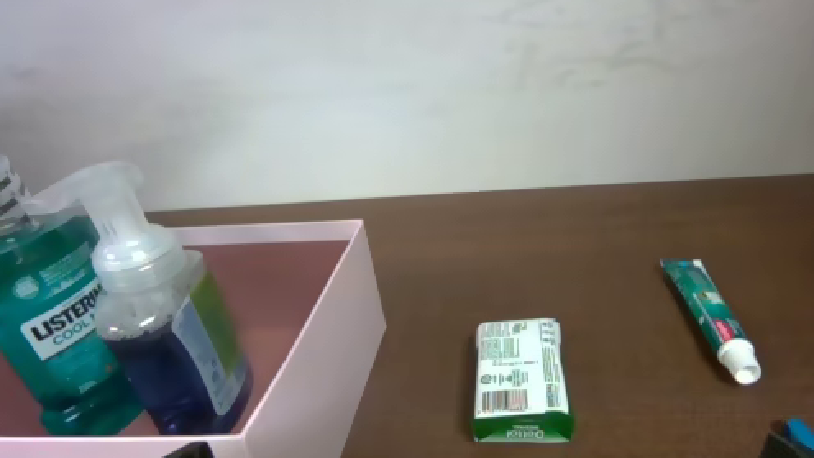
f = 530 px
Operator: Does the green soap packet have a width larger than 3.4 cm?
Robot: Yes
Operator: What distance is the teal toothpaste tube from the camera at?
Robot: 42 cm
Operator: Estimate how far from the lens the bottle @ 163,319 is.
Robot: 31 cm
